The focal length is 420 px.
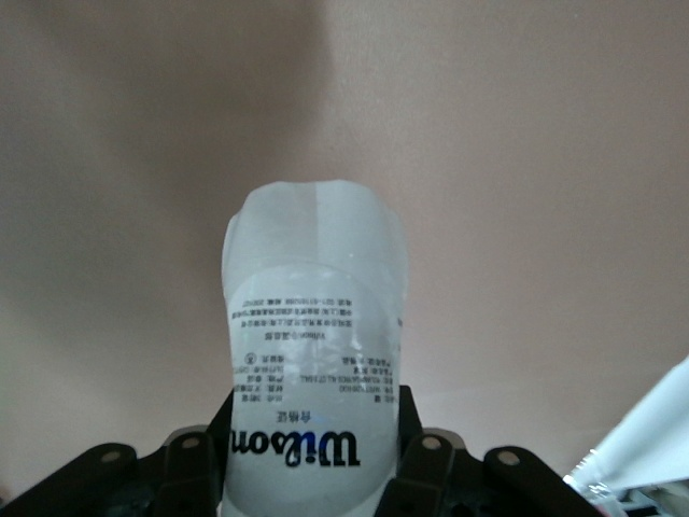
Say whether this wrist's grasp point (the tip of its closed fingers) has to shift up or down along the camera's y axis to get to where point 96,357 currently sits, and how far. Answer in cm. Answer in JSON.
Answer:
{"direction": "down", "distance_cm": 2.3}

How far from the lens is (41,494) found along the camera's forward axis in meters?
0.093

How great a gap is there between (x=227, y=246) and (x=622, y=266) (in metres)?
0.383

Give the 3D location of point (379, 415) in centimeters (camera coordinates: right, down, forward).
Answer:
(0.9, 4.3, 11.7)

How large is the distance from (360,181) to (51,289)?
24.4cm

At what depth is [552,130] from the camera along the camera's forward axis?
0.267 metres

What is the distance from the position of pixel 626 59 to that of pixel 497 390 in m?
0.422

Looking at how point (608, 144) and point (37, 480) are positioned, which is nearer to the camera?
point (608, 144)

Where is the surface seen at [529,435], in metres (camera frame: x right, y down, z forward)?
(0.304, 0.289, 0.696)

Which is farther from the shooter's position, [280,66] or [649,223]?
[649,223]

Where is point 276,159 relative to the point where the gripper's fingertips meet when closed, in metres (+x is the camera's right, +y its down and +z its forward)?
(-0.034, -0.126, 0.092)

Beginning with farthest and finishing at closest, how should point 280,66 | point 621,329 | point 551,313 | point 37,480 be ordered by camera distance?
point 37,480 → point 621,329 → point 551,313 → point 280,66

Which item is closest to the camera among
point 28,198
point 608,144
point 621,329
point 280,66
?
point 280,66

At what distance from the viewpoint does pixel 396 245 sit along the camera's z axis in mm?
149

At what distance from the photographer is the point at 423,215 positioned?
1.004ft

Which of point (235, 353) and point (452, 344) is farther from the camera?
point (452, 344)

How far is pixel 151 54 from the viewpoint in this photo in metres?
0.204

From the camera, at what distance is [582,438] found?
0.753 meters

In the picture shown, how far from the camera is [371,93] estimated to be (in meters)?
0.233

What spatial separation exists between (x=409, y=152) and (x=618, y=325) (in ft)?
1.187

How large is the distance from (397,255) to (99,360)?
0.353m

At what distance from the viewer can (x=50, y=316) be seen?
1.083 feet

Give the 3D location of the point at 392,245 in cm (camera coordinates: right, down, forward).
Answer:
(1.6, -0.6, 14.6)

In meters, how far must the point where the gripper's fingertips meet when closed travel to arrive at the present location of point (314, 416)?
0.057

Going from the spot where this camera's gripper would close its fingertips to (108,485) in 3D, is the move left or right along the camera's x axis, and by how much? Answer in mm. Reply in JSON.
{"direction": "left", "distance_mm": 47}

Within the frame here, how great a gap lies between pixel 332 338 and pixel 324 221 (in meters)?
0.038

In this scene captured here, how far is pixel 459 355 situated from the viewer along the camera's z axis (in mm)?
466
